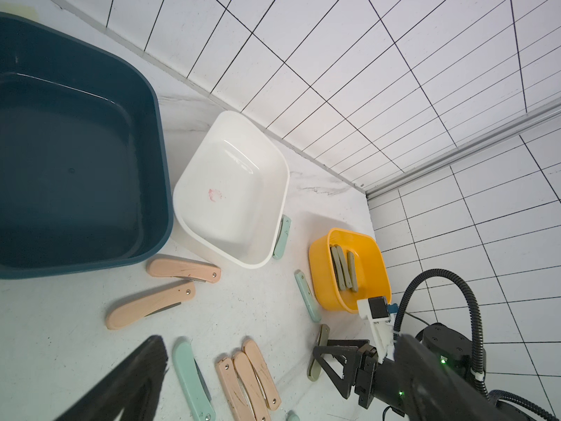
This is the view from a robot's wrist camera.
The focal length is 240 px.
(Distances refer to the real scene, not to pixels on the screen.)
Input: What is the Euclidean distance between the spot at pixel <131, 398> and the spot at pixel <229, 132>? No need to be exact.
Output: 41 cm
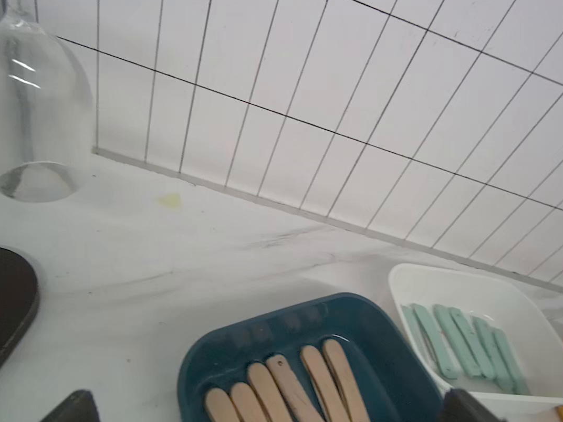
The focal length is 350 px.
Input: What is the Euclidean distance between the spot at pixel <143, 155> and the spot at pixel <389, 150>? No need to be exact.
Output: 39 cm
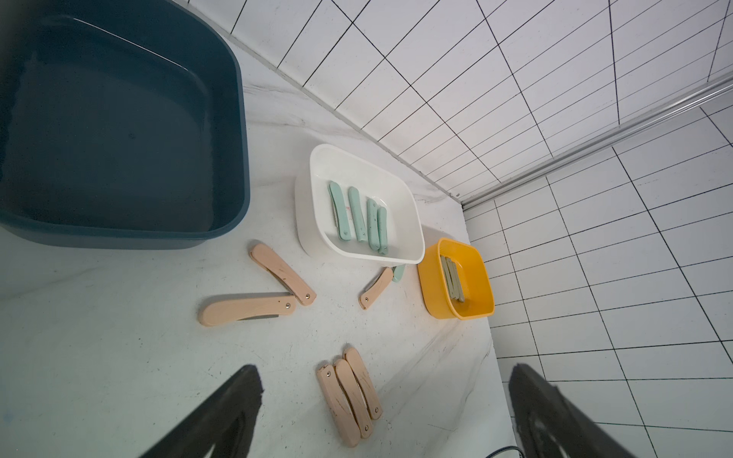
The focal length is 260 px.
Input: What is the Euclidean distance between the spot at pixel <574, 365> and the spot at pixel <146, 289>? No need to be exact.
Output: 87 cm
